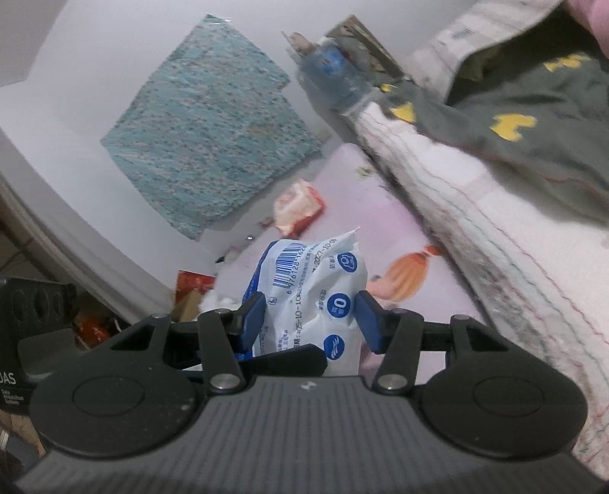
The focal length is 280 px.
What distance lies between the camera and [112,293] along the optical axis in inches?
55.61

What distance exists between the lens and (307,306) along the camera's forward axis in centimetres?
13.8

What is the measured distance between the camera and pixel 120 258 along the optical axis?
141.5 centimetres

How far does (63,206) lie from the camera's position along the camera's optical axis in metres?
1.214

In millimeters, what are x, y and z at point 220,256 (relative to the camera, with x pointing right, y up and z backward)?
(-656, -177, -2064)

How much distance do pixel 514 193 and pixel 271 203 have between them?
1784 millimetres

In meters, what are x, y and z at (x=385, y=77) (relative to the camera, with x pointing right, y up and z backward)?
(0.436, 0.875, -1.395)

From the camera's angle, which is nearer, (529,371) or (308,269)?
(529,371)

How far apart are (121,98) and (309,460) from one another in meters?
2.123

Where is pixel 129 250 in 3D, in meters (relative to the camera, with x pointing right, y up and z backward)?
(-1.069, -0.111, -1.471)

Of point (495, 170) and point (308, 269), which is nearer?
point (308, 269)

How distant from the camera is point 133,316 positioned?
1.491m

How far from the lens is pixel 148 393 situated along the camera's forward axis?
0.153 feet

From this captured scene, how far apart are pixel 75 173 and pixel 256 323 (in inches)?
78.20

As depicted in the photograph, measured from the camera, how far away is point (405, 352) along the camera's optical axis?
70 mm

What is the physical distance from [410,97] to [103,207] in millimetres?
1797

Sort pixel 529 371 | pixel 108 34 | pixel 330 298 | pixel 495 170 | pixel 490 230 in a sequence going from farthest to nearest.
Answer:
pixel 108 34, pixel 495 170, pixel 490 230, pixel 330 298, pixel 529 371

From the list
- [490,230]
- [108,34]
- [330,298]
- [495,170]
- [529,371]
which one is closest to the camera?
[529,371]

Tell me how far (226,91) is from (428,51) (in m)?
1.421

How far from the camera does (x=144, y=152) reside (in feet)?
5.434

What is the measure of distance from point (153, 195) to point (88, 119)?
80.4 cm

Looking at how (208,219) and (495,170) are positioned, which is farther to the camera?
(208,219)

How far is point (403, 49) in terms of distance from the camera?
1.362 meters
